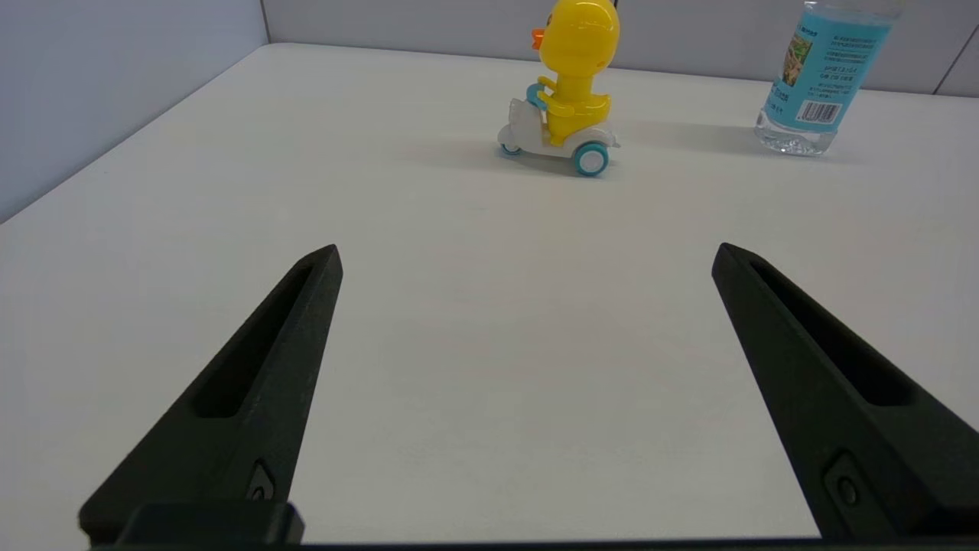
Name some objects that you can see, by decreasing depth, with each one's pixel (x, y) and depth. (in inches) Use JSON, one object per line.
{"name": "clear plastic bottle", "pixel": [834, 44], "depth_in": 14.9}
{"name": "yellow duck toy", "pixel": [579, 39], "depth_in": 13.1}

